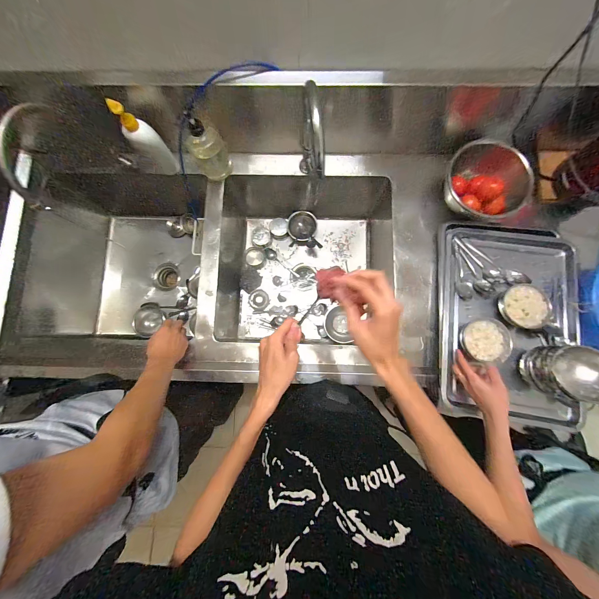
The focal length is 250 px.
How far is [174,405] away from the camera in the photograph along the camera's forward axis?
0.592m

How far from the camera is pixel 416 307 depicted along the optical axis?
70.5 cm

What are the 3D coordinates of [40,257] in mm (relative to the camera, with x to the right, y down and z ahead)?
(-889, -145, 868)

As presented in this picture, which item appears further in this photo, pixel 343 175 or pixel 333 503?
pixel 343 175

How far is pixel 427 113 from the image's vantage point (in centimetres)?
72.4

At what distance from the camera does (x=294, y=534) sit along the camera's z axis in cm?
27.0

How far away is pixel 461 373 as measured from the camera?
0.592 metres

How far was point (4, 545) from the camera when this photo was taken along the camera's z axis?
22.6 cm

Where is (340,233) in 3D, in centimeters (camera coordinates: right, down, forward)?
(16.8, -26.7, 102.5)

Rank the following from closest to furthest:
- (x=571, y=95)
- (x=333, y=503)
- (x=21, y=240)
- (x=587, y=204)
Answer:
1. (x=333, y=503)
2. (x=571, y=95)
3. (x=587, y=204)
4. (x=21, y=240)

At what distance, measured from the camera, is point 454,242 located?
704mm

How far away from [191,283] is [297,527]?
82.4 cm

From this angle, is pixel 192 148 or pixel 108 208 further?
pixel 108 208

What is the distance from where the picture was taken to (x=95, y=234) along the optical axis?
1029mm

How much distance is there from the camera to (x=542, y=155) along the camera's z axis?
734mm

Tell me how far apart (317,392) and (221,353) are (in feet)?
0.949

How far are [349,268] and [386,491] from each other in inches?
30.40

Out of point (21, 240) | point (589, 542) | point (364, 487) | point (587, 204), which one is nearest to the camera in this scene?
point (364, 487)

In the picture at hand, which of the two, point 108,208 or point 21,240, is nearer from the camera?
point 21,240

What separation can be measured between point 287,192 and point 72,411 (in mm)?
948

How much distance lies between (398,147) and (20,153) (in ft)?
3.887

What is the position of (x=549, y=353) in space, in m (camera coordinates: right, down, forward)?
(0.546, 0.119, 0.552)

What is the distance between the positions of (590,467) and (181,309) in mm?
1297
